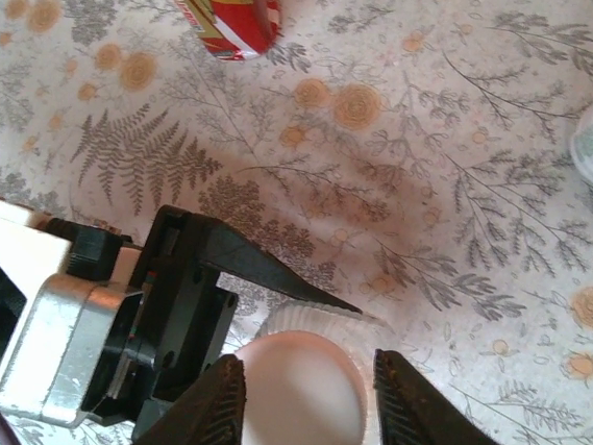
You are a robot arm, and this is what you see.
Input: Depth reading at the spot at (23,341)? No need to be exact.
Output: 0.11 m
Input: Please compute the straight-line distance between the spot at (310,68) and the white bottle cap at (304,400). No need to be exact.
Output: 0.30 m
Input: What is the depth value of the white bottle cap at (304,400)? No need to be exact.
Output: 0.10 m
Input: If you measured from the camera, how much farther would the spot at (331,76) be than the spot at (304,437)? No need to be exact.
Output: 0.24 m
